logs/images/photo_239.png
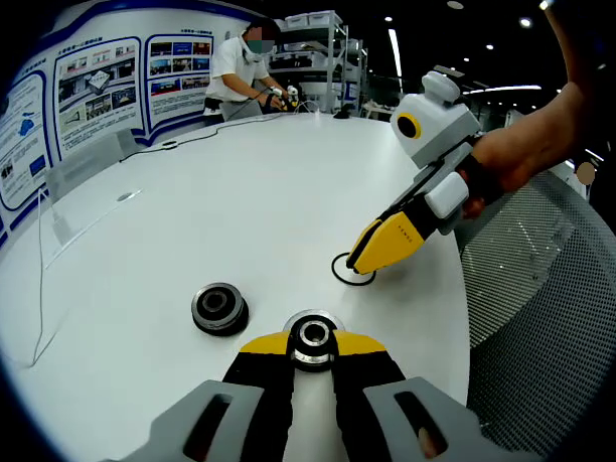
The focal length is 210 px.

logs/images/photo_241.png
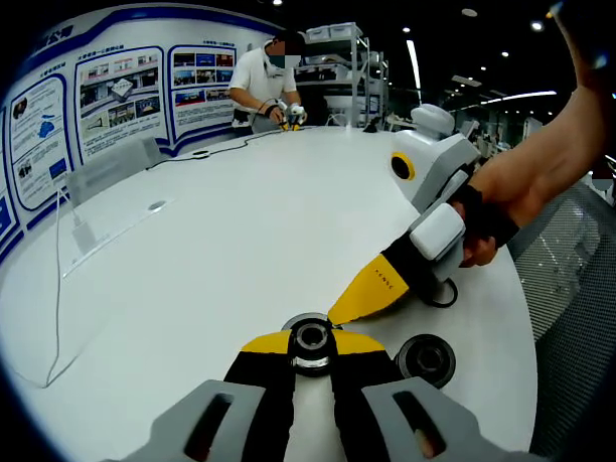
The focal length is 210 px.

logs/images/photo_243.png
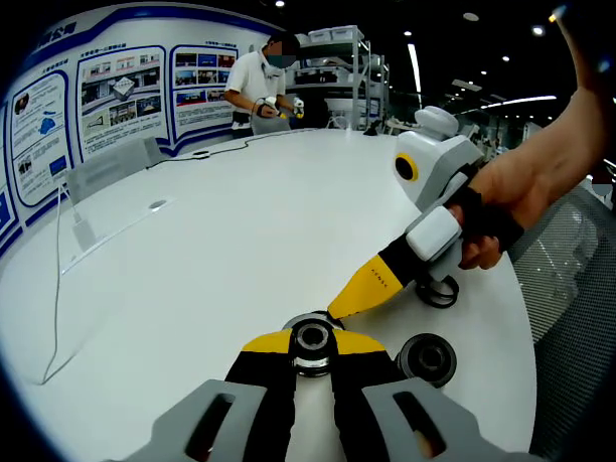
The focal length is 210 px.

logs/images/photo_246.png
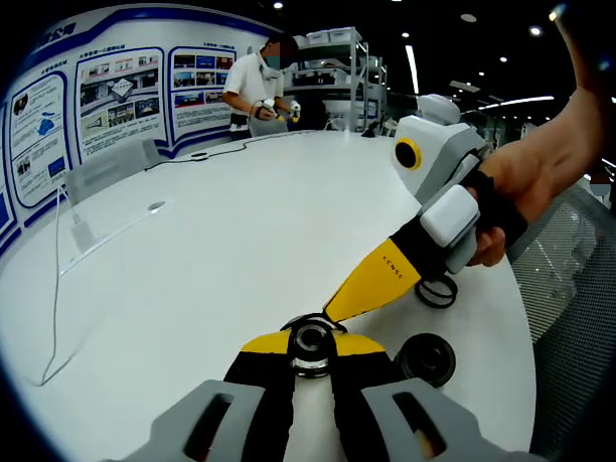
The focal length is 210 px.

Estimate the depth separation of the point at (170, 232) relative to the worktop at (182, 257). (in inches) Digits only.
2.0
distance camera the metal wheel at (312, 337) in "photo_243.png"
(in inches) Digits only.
4.9
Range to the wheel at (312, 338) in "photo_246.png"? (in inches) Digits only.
4.8
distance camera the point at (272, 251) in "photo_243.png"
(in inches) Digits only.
8.9
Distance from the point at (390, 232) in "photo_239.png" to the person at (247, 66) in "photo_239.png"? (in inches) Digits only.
64.5
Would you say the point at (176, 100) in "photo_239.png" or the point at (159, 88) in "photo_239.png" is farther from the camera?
point at (176, 100) in "photo_239.png"
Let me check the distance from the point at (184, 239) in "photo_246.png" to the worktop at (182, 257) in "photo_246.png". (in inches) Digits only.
1.6
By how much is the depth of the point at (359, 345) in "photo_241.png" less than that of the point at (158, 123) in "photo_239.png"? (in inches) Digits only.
60.8
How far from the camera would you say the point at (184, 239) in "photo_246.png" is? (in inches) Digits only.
9.9
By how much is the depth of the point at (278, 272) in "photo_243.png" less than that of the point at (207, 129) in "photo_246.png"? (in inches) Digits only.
75.0
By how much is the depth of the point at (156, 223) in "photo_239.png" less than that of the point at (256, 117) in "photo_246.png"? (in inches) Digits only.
38.1
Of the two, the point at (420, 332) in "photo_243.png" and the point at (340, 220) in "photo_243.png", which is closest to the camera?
point at (420, 332) in "photo_243.png"
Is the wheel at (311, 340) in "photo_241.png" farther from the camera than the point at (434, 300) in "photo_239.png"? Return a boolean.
false
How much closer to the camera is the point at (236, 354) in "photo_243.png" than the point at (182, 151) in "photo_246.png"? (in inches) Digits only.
70.6
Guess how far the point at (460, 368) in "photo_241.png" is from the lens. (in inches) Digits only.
3.9
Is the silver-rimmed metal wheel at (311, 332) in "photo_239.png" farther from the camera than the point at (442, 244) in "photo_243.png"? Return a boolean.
true
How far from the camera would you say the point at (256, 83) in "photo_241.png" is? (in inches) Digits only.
45.7
